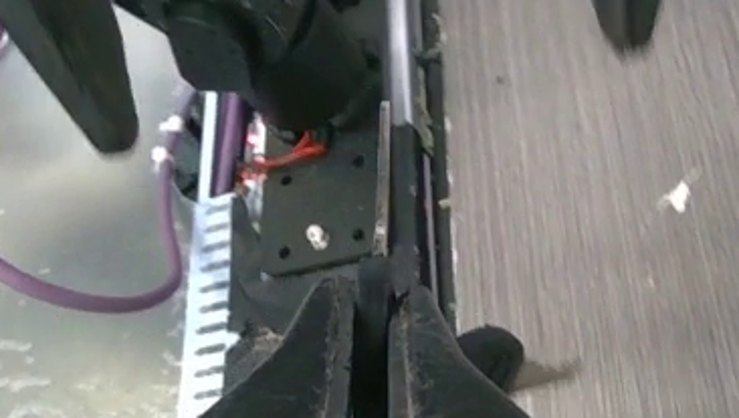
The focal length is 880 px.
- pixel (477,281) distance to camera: 0.379 m.
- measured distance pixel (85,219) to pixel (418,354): 0.435 m.
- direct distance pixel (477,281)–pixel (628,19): 0.245 m.
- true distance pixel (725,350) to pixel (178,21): 0.242 m.
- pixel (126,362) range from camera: 0.446 m.
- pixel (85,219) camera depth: 0.507 m.
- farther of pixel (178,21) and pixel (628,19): Pixel (178,21).
